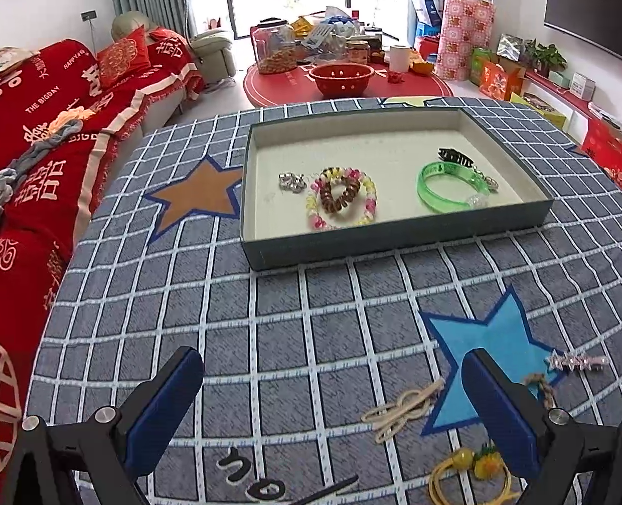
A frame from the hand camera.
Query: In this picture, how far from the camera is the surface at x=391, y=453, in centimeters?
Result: Looks like 14.8 centimeters.
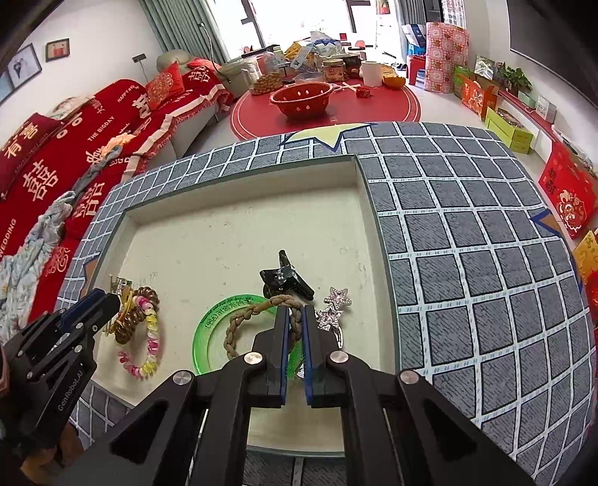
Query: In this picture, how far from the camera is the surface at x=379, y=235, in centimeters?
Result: Looks like 13.5 centimeters.
